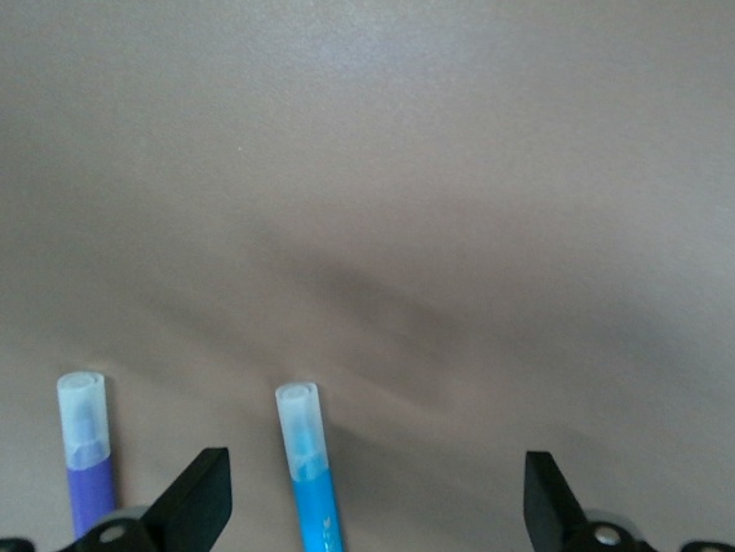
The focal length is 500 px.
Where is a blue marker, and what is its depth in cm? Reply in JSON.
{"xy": [297, 398], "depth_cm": 18.6}
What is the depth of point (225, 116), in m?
0.166
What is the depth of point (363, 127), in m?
0.164
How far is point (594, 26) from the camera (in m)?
0.151
